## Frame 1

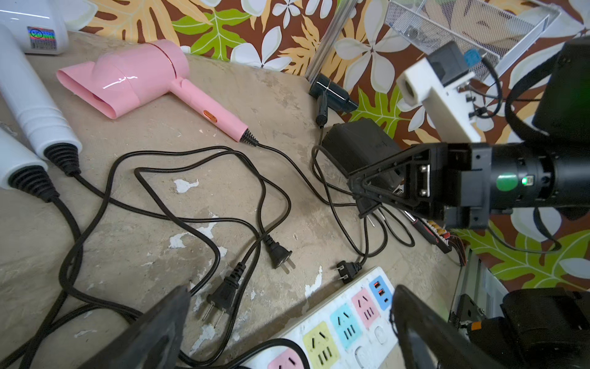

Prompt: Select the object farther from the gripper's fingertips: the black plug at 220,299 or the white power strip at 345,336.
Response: The white power strip.

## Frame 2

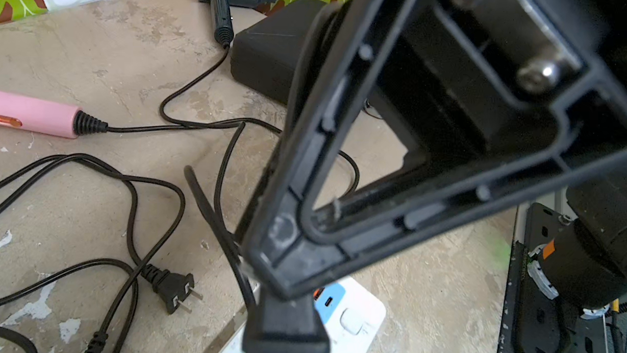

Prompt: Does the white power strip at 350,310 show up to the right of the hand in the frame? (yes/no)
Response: Yes.

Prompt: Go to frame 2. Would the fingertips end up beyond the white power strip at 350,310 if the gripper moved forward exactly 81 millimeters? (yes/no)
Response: No.

